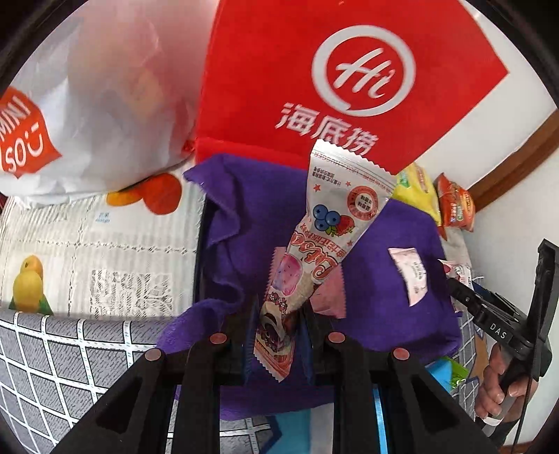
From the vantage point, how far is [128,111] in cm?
10.6

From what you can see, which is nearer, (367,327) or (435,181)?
(367,327)

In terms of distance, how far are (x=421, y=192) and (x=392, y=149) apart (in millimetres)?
158

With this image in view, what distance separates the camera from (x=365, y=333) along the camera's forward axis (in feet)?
0.617

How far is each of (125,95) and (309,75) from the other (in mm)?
130

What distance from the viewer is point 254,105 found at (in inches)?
5.58

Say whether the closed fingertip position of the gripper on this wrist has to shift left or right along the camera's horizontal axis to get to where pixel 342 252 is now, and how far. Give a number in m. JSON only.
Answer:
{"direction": "right", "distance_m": 0.026}

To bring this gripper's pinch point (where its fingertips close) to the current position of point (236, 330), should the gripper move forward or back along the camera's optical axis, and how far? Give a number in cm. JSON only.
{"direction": "back", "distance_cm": 4.7}

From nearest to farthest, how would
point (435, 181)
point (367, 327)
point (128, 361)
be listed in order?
point (128, 361)
point (367, 327)
point (435, 181)

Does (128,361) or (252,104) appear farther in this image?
(252,104)

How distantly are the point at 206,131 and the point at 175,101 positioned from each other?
4.7 centimetres

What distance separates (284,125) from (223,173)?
0.066 m

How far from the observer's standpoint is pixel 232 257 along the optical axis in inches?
6.95

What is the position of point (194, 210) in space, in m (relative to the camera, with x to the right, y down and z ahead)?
(-0.076, -0.030, 0.191)

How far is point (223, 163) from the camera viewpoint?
17.4cm

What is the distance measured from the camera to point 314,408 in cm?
13.9

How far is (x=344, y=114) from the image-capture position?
0.149m

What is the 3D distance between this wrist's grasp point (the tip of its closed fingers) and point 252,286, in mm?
45

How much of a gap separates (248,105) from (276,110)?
22mm

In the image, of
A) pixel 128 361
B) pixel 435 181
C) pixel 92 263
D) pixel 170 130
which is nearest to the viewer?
pixel 128 361

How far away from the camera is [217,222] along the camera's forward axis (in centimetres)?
16.2

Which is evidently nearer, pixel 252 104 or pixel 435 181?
pixel 252 104

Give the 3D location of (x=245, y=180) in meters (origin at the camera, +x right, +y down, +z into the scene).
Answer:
(-0.028, -0.060, 0.199)

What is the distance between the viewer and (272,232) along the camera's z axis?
20.2 centimetres

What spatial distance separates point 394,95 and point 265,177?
0.470ft

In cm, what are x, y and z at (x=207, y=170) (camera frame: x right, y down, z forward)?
(-5.6, -5.8, 16.4)

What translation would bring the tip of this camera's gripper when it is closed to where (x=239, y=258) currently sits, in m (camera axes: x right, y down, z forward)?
(-0.029, -0.021, 0.049)
